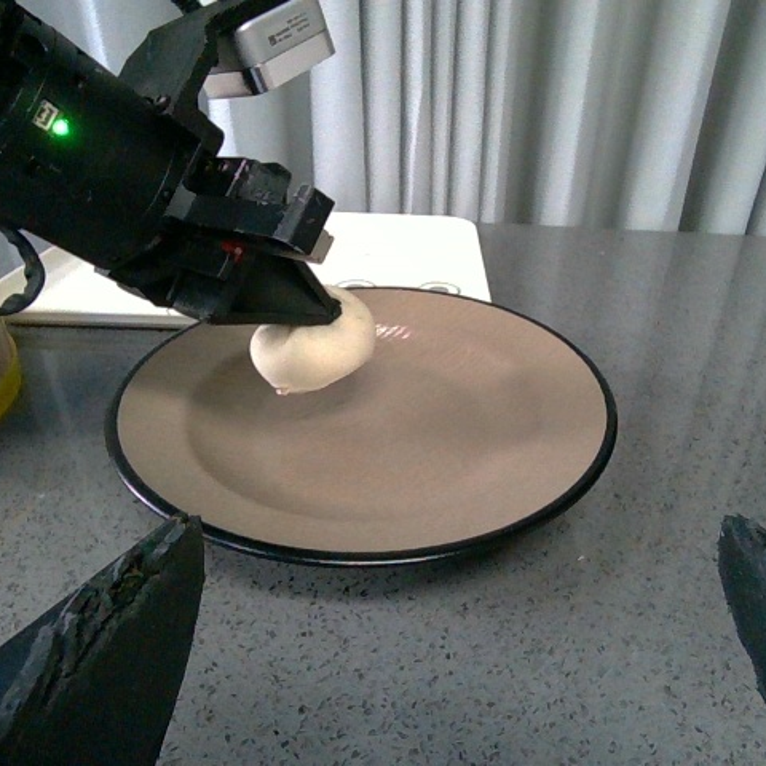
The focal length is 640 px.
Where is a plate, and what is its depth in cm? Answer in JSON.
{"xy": [471, 430], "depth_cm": 30.9}
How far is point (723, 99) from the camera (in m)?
0.638
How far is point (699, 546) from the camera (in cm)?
27.2
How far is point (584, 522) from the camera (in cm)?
28.5
